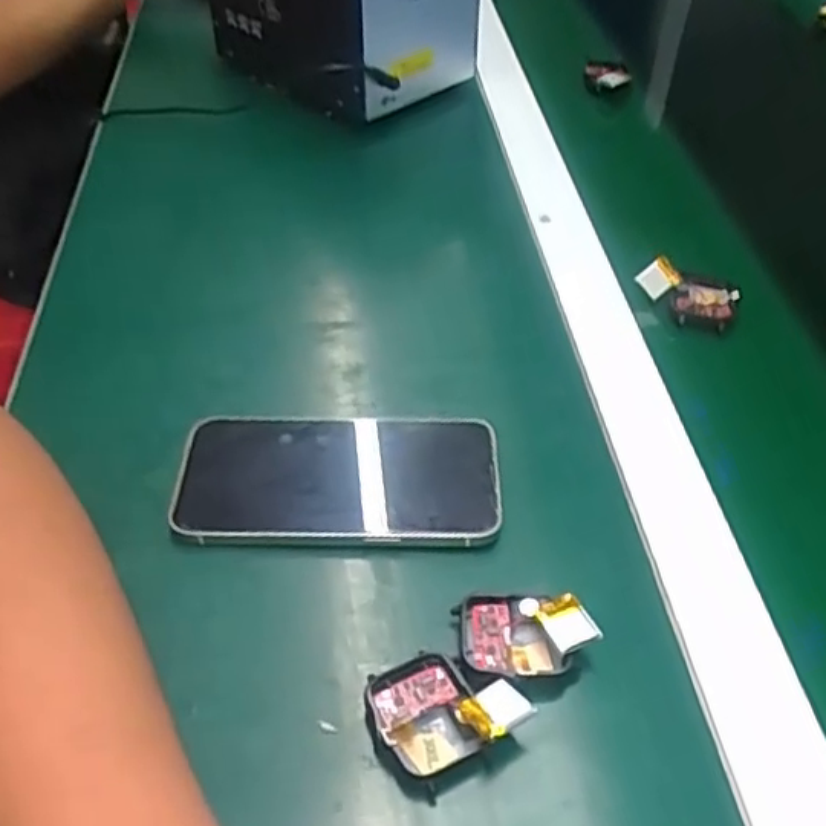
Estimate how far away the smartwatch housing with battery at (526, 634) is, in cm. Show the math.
Edges: (458, 638), (602, 634)
Actual size across the line of sight ≈ 5.6 cm
Size in the image = sqrt((602 - 458)^2 + (638 - 634)^2) = 144 px
Focal length ≈ 870 px
Distance from the camera = focal length * actual size / size in the image = 870 * 5.6 / 144 = 33.8 cm
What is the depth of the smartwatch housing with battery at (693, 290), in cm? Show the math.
Edges: (635, 275), (733, 318)
Actual size across the line of sight ≈ 6.2 cm
Size in the image = sqrt((733 - 635)^2 + (318 - 275)^2) = 107 px
Distance from the camera = focal length * actual size / size in the image = 870 * 6.2 / 107 = 50.4 cm
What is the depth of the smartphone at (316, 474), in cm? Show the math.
Edges: (175, 486), (501, 489)
Actual size across the line of sight ≈ 15.0 cm
Size in the image = sqrt((501 - 175)^2 + (489 - 486)^2) = 326 px
Distance from the camera = focal length * actual size / size in the image = 870 * 15.0 / 326 = 40.0 cm
